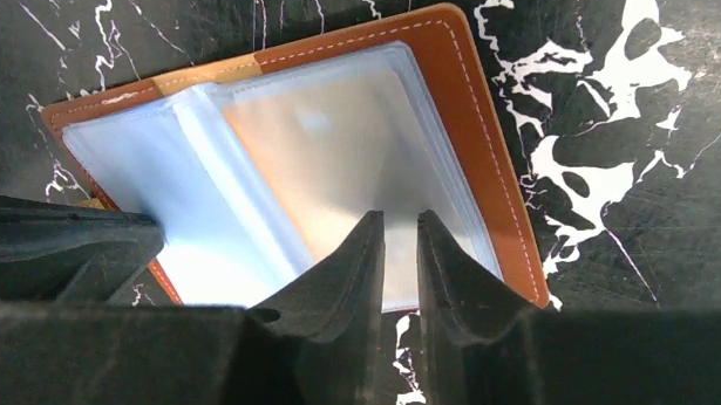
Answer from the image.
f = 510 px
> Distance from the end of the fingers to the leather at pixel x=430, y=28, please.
About 0.057 metres
